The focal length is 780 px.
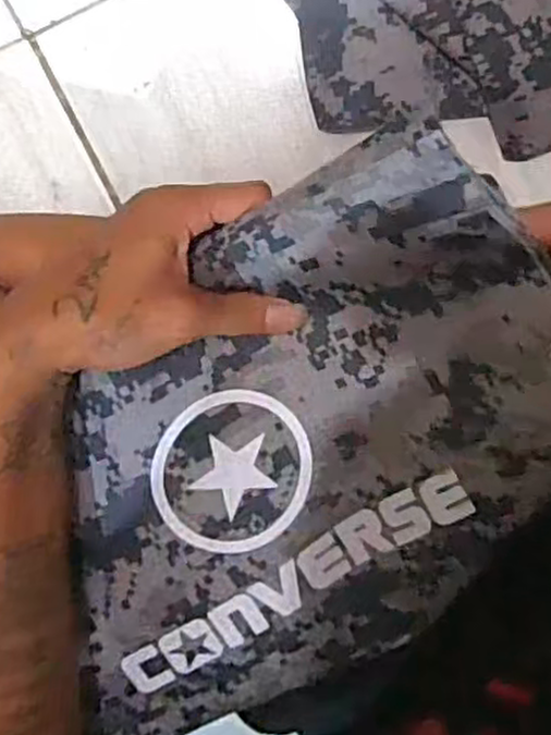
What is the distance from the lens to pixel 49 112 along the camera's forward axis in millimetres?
501

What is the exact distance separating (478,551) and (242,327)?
0.531ft

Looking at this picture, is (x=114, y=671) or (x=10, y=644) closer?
(x=10, y=644)

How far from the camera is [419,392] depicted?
1.279 feet

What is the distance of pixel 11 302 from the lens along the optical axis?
36.6 cm

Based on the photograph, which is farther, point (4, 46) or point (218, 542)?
point (4, 46)

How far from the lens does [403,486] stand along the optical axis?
407 mm

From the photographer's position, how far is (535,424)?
1.216 feet

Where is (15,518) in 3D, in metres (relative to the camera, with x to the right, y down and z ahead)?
(-0.111, 0.061, 0.374)

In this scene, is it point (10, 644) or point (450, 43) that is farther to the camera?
point (450, 43)

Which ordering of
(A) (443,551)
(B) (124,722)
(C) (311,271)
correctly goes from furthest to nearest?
(B) (124,722) > (A) (443,551) > (C) (311,271)

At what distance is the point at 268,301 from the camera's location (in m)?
0.385

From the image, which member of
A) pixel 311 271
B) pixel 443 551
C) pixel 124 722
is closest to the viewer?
pixel 311 271

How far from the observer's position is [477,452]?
0.386 meters

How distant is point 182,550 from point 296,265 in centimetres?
15.2

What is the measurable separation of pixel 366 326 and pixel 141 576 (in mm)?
166

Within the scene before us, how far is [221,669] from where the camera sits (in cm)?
44.2

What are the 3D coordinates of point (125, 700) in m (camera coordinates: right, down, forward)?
(-0.073, 0.161, 0.450)

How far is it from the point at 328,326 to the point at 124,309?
101mm

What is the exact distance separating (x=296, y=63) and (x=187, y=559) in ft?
0.967

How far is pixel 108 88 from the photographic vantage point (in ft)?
1.619

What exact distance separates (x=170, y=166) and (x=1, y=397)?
8.38 inches

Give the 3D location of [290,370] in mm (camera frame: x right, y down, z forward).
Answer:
(8, -1, 405)
